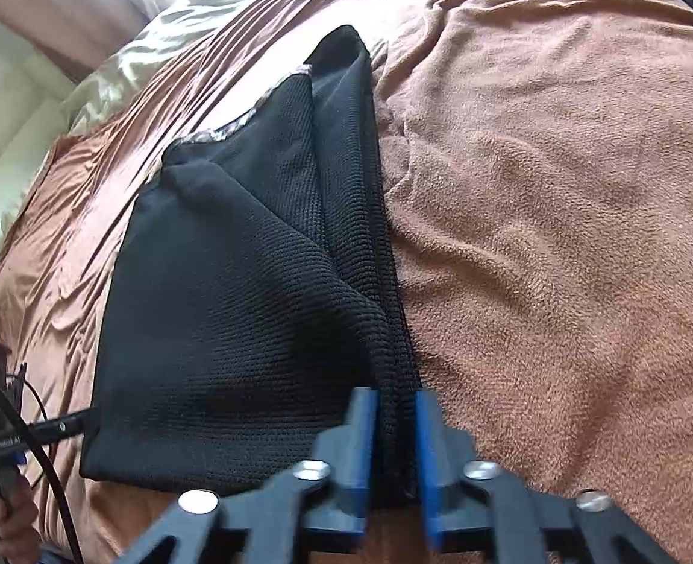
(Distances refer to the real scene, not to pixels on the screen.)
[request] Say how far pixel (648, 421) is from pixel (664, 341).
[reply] It's about 1.3 inches.
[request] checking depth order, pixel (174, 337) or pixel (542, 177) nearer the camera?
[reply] Should be pixel (542, 177).
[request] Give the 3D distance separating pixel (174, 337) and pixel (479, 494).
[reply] It comes to 8.5 inches.
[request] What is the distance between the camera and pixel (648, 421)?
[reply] It's about 4.0 inches away.
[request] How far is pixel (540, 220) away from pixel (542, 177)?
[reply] Around 0.9 inches.
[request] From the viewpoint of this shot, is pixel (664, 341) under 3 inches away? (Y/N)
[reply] N
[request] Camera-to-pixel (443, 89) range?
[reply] It's about 8.9 inches away.
